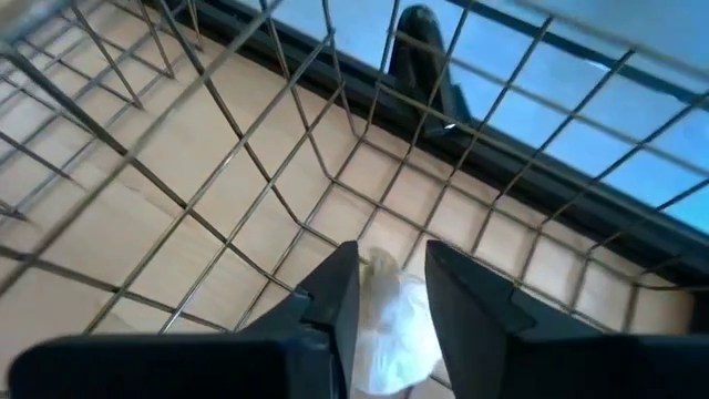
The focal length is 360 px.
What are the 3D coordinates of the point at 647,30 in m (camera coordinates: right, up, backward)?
(0.207, 0.119, -0.251)

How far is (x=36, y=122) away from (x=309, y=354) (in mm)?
231

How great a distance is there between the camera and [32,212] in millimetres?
173

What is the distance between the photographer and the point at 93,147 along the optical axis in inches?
7.41

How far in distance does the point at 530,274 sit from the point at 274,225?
12.6cm

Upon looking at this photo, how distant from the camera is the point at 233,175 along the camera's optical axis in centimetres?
18.5

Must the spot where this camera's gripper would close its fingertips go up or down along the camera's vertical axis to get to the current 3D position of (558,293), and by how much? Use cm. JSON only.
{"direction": "down", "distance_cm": 2.6}

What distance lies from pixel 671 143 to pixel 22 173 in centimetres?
35.0

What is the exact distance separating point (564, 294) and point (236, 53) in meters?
0.223

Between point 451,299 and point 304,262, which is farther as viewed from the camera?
point 304,262

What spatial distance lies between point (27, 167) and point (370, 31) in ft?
0.664

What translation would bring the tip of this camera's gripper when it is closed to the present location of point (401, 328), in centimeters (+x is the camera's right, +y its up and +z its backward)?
(0.9, -3.4, -3.6)

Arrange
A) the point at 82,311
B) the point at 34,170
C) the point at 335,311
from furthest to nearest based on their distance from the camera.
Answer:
the point at 34,170, the point at 82,311, the point at 335,311

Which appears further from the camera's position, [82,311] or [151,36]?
[151,36]

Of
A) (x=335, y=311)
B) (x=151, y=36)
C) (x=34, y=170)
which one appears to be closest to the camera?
(x=335, y=311)

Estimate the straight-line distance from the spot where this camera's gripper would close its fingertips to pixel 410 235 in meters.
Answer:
0.069

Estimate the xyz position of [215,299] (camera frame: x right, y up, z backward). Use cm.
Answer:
(-6.2, -4.5, -16.1)

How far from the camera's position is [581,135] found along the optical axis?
194 mm

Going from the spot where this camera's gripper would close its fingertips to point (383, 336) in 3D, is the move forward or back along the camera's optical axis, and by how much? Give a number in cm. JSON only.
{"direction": "forward", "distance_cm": 3.5}

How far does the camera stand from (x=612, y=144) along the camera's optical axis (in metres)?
0.193

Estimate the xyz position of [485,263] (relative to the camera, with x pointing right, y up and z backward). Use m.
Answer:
(0.064, -0.031, -0.172)

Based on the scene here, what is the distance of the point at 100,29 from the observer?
22.2 cm

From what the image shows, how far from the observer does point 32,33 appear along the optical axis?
0.695 ft

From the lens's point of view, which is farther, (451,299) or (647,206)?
(647,206)

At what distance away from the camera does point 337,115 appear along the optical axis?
20.2 centimetres

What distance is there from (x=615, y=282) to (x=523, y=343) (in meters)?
0.157

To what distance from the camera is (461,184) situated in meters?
0.188
